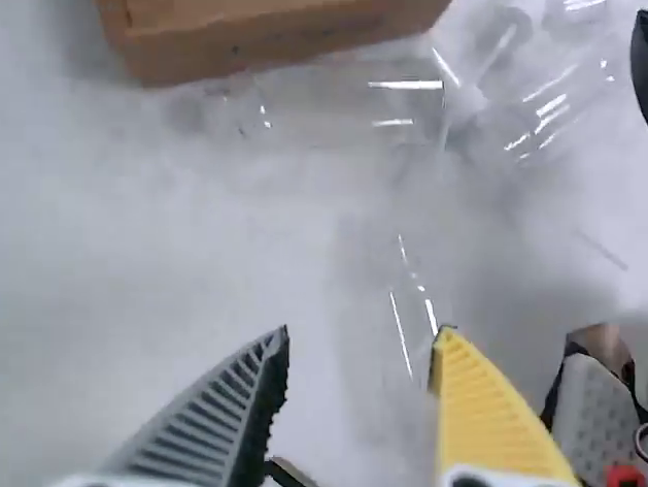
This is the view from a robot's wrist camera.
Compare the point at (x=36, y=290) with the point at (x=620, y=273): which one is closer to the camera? The point at (x=36, y=290)
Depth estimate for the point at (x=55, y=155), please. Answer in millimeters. Approx. 230 millimeters
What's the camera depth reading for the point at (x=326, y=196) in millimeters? Approx. 246 millimeters
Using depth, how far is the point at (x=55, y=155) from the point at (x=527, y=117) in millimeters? Approx. 253 millimeters
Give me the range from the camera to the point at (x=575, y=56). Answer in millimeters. Approx. 274 millimeters
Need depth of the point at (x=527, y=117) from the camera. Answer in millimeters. Approx. 266 millimeters
